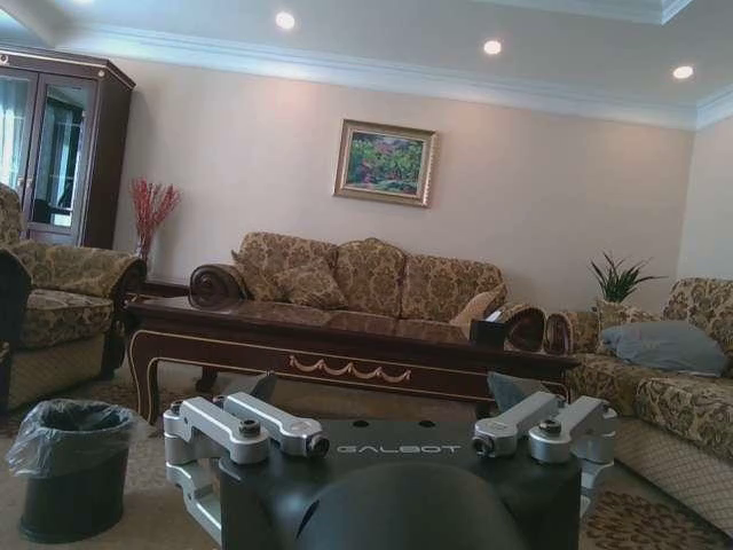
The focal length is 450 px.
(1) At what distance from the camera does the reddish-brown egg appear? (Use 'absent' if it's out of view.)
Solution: absent
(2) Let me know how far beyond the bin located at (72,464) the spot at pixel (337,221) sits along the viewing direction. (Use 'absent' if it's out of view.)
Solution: Depth difference is 2.73 m.
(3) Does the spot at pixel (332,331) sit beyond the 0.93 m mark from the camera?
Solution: yep
